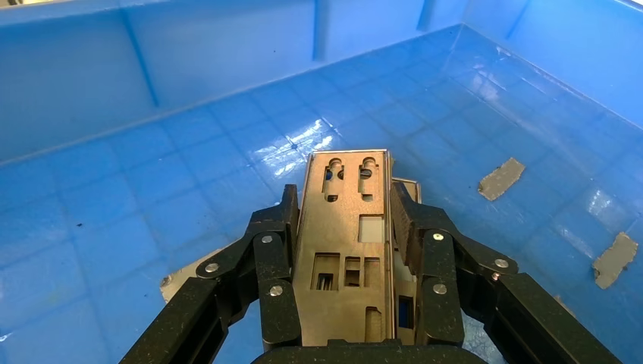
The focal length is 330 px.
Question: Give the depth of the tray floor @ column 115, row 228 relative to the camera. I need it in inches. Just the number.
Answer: 6.5

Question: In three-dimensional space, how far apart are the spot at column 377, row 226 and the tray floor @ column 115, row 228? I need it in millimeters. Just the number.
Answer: 132

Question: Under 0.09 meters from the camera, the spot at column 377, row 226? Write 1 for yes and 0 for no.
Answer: 0

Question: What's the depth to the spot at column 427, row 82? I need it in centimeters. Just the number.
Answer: 27.8

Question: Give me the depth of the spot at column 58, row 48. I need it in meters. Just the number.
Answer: 0.163

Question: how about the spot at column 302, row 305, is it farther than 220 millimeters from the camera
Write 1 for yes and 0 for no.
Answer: 0

